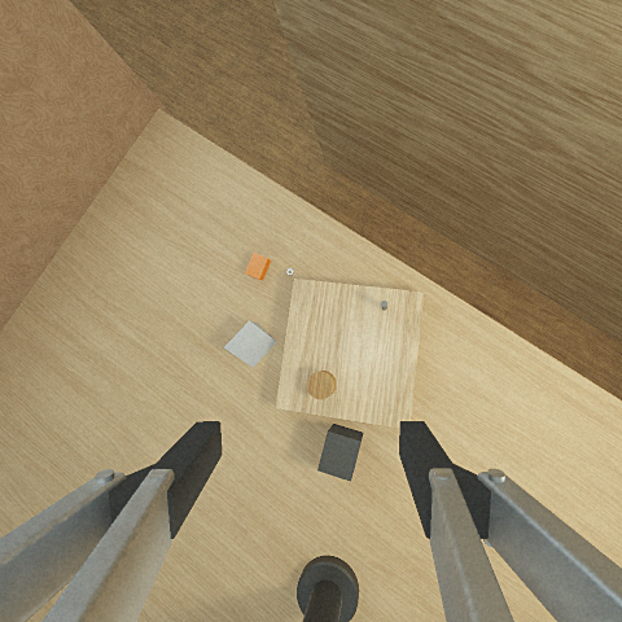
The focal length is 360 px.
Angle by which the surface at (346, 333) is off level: 0°
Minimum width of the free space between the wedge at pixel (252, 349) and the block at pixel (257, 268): 7.0 centimeters
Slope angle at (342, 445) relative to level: 1°
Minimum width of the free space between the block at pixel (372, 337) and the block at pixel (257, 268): 5.9 centimeters
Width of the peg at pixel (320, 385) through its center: 3.9 centimeters
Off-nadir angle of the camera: 13°
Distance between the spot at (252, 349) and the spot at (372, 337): 19.4 centimeters
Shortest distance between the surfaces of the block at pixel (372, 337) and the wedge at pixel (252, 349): 2.2 centimeters
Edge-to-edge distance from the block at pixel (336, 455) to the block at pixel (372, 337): 1.4 centimeters
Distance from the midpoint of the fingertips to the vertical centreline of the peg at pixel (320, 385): 6.4 centimeters
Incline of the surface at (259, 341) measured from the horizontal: 41°
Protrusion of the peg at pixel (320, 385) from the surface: 2.5 centimeters
